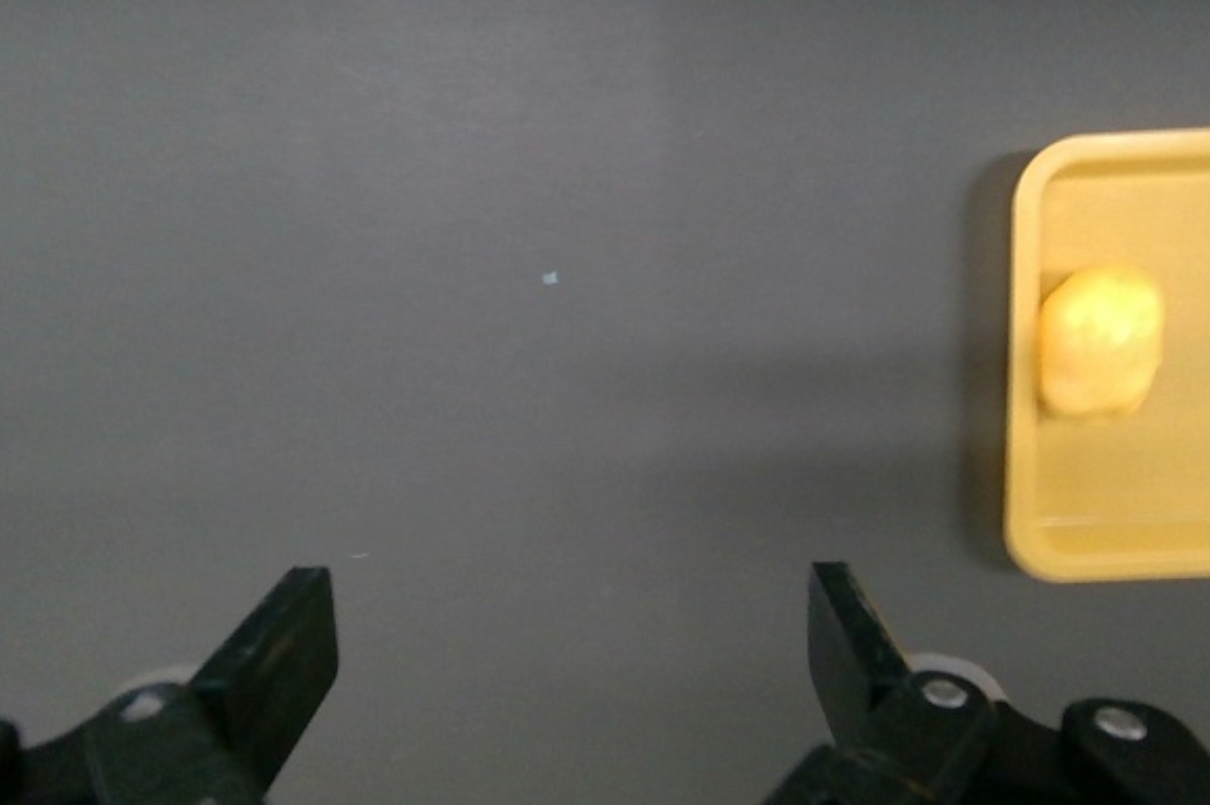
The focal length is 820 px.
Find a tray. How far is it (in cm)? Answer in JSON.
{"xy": [1171, 489], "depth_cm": 50.9}
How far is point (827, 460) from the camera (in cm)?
51.2
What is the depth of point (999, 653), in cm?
52.9
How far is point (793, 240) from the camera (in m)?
0.493
